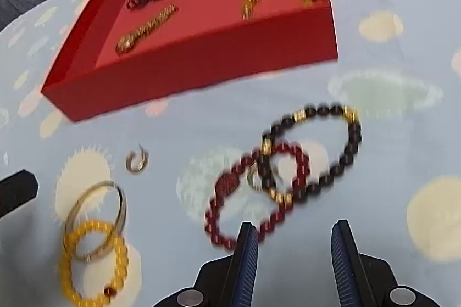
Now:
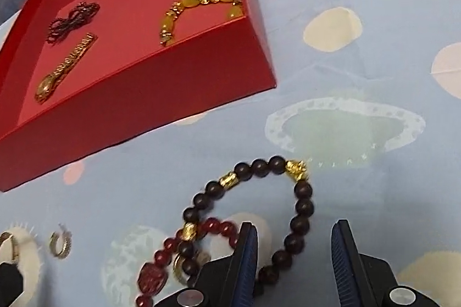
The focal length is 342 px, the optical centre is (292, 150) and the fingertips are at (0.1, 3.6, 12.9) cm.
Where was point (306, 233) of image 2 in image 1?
[355, 154]
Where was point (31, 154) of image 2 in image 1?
[108, 93]
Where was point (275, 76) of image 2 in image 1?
[337, 52]
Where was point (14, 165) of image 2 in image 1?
[90, 101]
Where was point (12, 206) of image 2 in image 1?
[82, 134]
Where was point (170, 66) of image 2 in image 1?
[251, 35]
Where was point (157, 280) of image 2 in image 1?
[232, 185]
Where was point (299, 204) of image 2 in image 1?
[351, 136]
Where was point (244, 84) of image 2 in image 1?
[312, 55]
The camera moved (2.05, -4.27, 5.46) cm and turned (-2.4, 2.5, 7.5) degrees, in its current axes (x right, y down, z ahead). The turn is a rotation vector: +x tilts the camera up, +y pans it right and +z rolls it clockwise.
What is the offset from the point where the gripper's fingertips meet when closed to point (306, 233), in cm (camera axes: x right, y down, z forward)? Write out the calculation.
Match in image 1: (355, 154)
Lens distortion: small
Corrected for the turn = (355, 154) rotated by (2.4, -2.5, -7.5) degrees = (339, 132)
Disparity in y = 132 - 233 = -101 px
Pixels from centre = 132 - 150 = -18 px
Depth = (focal length * move down - pixels from centre * move ahead) / disparity = (342 * (-4.27) - (-18) * 5.46) / (-101) = (-1460.34 - (-98.28)) / (-101) = -1362.06 / (-101) = 13.5 cm
Right of the camera = (x - centre x) * depth / focal length = (306 - 292) * 13.5 / 342 = 0.6 cm
Down from the camera = (y - centre y) * depth / focal length = (233 - 150) * 13.5 / 342 = 3.3 cm
Offset = (right, down, depth) - fingertips = (0.6, 3.3, 13.5) - (0.1, 3.6, 12.9) = (0.5, -0.3, 0.6) cm
Would the fingertips close on that exact spot? maybe
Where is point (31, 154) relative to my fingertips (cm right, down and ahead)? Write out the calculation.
Match in image 1: (108, 93)
Lens distortion: too large to triangulate
Depth by eye ~ 17.1 cm
Right of the camera ~ -16.6 cm
Down from the camera ~ 0.3 cm
Offset = (right, down, depth) - fingertips = (-16.6, 0.3, 17.1) - (0.1, 3.6, 12.9) = (-16.7, -3.3, 4.2) cm
Would the fingertips close on that exact spot? no
